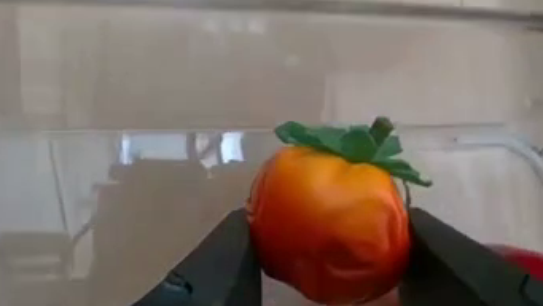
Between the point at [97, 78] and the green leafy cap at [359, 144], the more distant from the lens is the point at [97, 78].
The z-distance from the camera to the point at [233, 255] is 0.082 m.
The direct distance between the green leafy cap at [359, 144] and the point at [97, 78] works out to 0.088 m.
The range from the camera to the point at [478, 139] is 0.179 m.
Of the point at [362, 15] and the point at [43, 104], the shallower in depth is the point at [43, 104].
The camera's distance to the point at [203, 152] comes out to 0.157 m.
